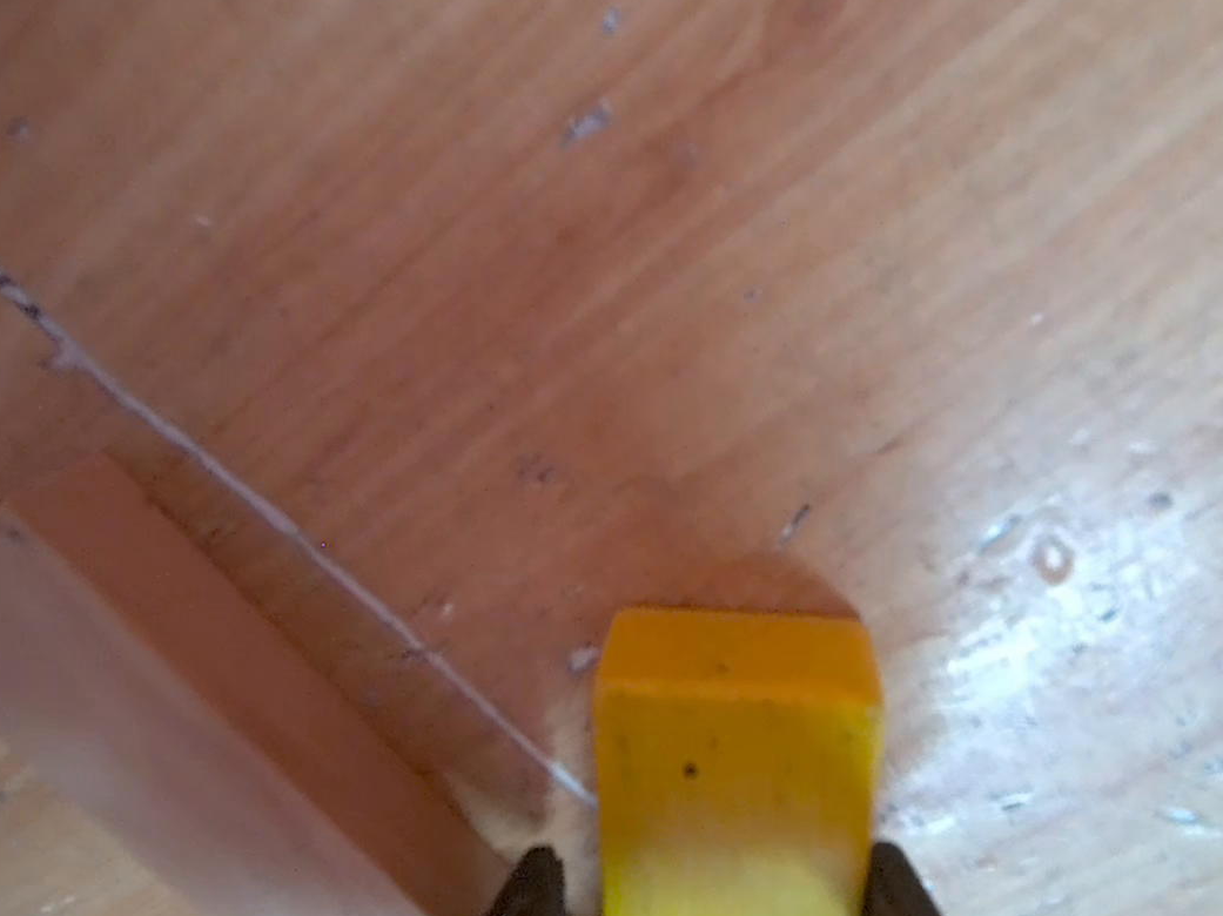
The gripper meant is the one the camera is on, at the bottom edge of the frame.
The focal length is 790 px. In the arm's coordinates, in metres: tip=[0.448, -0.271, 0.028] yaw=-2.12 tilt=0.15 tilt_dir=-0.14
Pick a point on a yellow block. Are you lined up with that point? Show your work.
Yellow block: at (726, 723)
Going straight down, the gripper lands at: (711, 885)
Error right in the picture ~ 0.002 m
Error up in the picture ~ 0.028 m
Picture right, in the arm's axes = (cos(yaw), sin(yaw)) = (cos(-2.12), sin(-2.12)) = (-0.522, -0.853)
Picture up, in the arm's axes = (-sin(yaw), cos(yaw)) = (0.853, -0.522)
Move = error right * picture right + error up * picture up = 0.002 * (-0.522, -0.853) + 0.028 * (0.853, -0.522) = (0.023, -0.016) m
New position = tip + move = (0.448, -0.271) + (0.023, -0.016) = (0.471, -0.287) m
Length of the move = sqrt(0.023**2 + (-0.016)**2) = 0.028 m
Lined up (within 0.02 m)? 0.028 >= 0.02, so no
